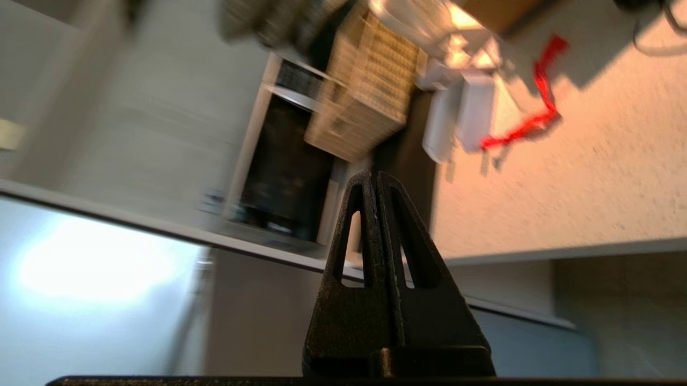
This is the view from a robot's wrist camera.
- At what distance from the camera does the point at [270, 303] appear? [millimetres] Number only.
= 707
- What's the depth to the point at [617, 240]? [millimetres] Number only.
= 354
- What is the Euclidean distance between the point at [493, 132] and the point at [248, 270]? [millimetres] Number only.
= 524
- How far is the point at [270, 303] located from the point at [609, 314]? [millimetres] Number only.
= 1041
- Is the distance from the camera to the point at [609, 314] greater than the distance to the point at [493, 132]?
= yes
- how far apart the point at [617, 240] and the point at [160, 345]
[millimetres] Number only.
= 636
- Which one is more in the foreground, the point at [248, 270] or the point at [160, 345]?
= point at [160, 345]
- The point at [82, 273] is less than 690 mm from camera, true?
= yes
